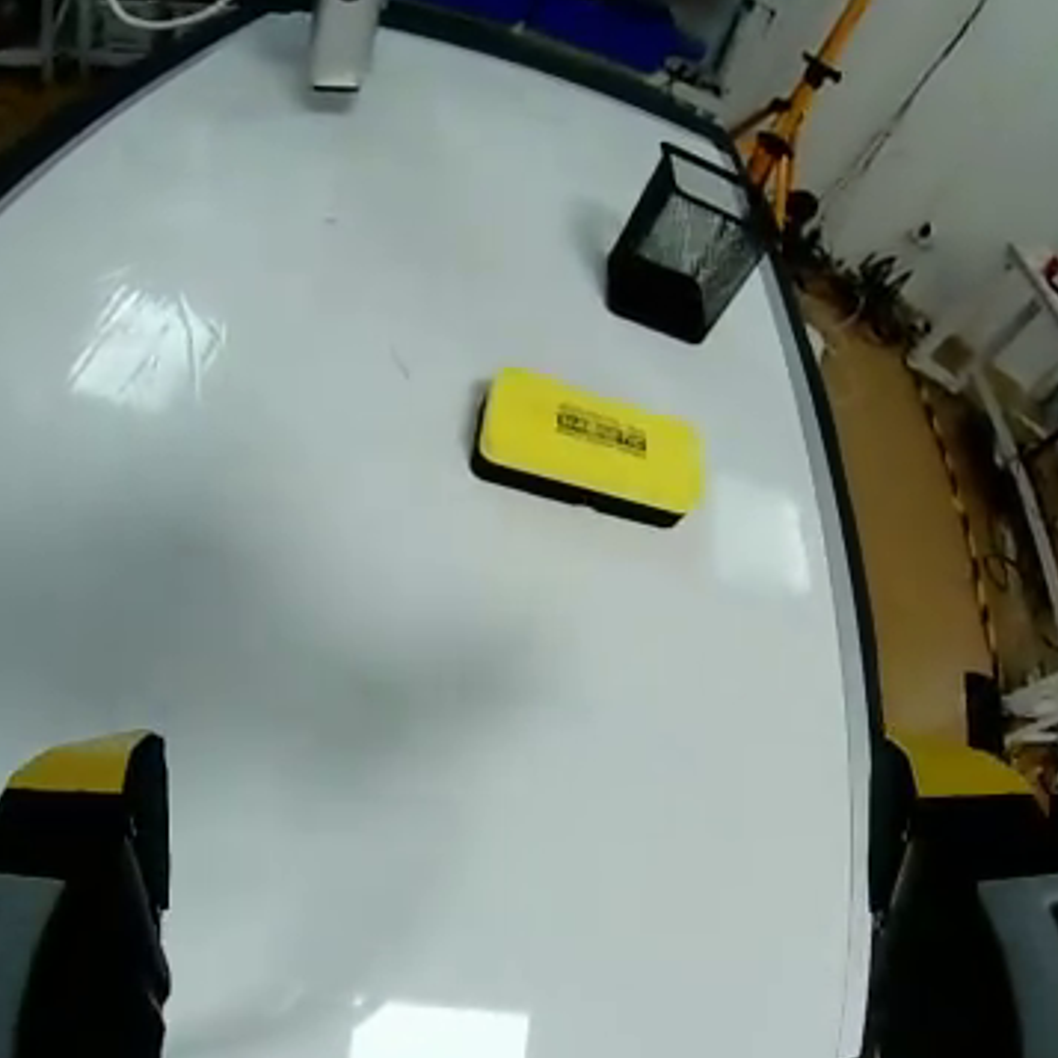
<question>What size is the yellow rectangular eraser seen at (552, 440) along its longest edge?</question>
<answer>11.1 centimeters</answer>
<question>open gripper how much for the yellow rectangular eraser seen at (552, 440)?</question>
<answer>5.3 centimeters</answer>
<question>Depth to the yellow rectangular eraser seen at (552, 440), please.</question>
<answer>28.1 centimeters</answer>
